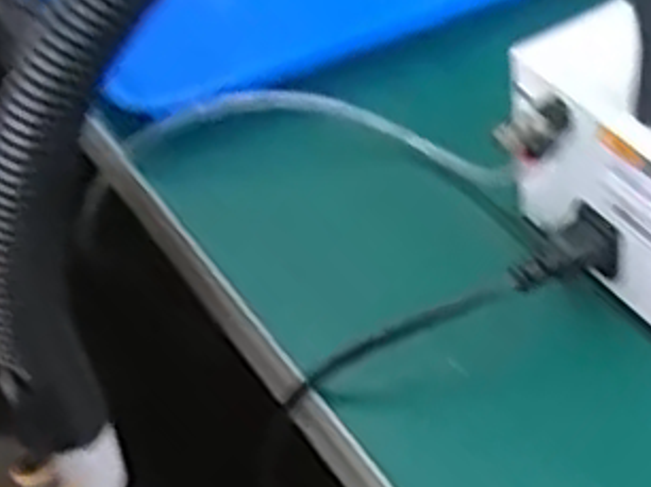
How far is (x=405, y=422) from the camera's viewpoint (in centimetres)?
57.1

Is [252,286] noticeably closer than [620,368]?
No

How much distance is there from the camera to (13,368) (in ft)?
1.526

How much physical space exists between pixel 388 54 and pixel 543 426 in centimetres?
28.0

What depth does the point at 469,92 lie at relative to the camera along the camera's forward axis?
75.7 centimetres

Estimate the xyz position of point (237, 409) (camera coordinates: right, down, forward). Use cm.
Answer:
(-7.2, 13.7, 109.5)

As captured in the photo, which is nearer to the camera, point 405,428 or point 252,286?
point 405,428

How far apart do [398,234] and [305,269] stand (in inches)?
2.44

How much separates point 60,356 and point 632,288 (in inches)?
10.14

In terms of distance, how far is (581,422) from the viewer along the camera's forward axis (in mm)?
563

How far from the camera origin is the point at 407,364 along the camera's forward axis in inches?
22.37

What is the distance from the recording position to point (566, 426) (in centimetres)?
56.4

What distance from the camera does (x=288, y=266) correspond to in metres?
0.800

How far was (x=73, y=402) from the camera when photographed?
18.96 inches

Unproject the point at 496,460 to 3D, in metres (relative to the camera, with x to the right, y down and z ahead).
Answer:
(0.075, 0.095, 0.567)

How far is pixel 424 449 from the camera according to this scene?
1.870 feet

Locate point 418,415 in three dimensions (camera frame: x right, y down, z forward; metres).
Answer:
(0.041, 0.075, 0.570)

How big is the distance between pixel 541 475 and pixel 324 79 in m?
0.285

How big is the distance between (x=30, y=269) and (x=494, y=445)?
22.5cm

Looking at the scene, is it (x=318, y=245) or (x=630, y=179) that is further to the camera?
(x=318, y=245)

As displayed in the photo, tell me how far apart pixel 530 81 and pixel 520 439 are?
158mm
